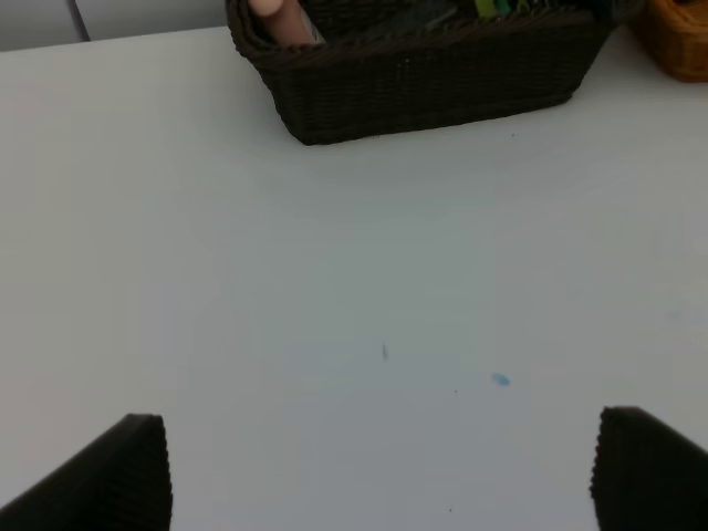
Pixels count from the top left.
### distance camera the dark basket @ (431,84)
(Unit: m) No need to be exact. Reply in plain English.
The dark basket @ (431,84) sits 0.51 m from the camera.

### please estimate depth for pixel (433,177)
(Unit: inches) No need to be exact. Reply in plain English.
Pixel (433,177) sits 20 in from the camera.

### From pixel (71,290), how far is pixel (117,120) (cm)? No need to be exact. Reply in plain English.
The vector from pixel (71,290) to pixel (117,120) has a length of 17 cm.

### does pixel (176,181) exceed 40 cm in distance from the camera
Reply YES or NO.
YES.

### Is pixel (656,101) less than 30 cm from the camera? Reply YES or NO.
NO.

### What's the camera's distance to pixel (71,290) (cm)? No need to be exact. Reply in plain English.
Looking through the camera, pixel (71,290) is about 46 cm away.

